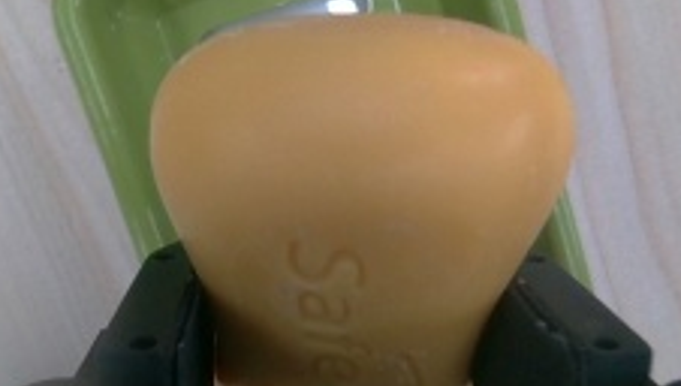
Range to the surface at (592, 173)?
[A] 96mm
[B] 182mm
[B] 182mm
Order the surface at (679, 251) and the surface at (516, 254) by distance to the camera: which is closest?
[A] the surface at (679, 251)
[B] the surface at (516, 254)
[B] the surface at (516, 254)
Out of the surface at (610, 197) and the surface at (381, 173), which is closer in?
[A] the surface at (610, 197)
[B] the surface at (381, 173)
[B] the surface at (381, 173)
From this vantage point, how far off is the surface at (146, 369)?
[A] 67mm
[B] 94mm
[A] 67mm
